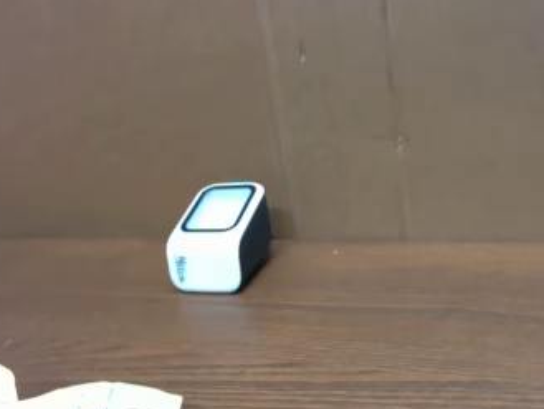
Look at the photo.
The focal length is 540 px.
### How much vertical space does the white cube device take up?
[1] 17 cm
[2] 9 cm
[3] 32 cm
2

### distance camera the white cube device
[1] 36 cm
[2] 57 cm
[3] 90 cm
2

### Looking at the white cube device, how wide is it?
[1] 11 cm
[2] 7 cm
1

